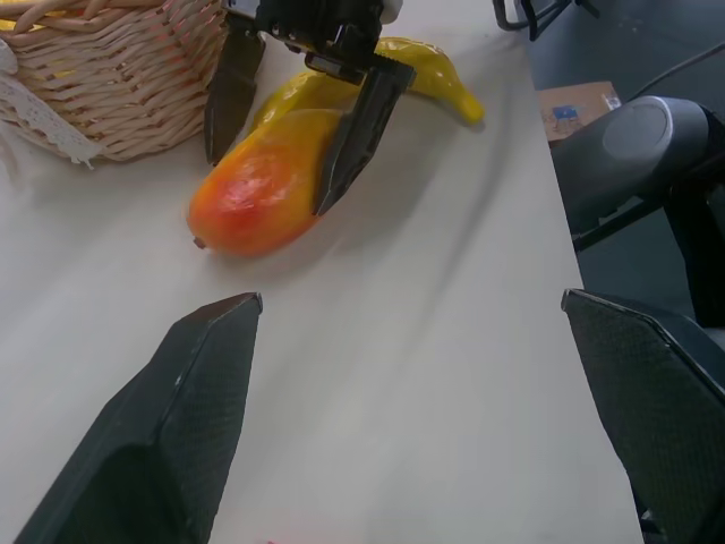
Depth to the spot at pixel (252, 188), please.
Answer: 22.2cm
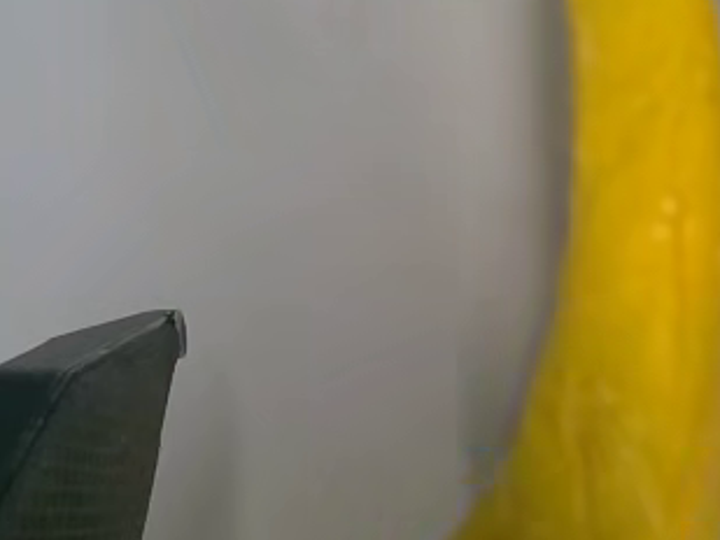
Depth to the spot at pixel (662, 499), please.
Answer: 9.6cm
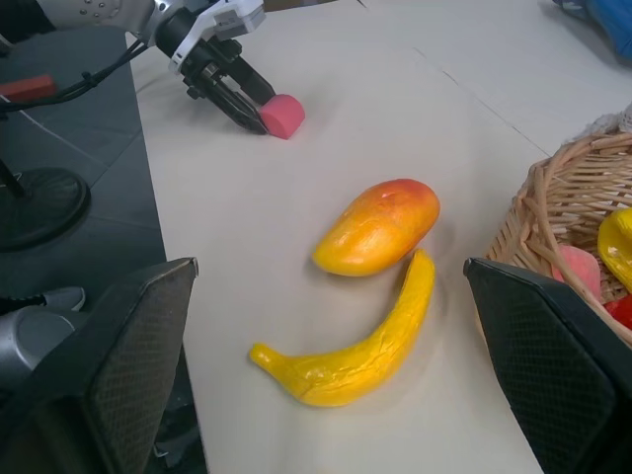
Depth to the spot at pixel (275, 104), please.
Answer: 40.7cm
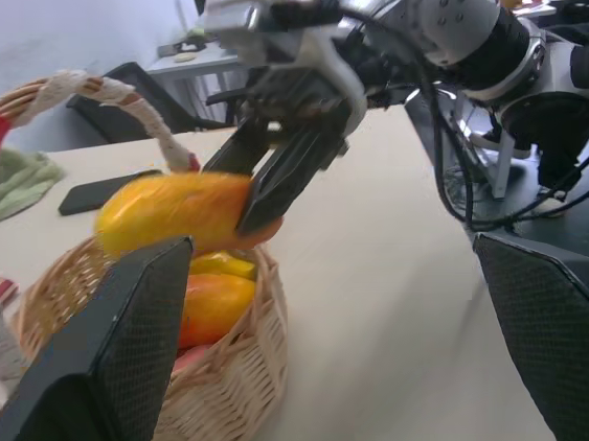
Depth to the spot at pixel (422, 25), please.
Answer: 26.5cm
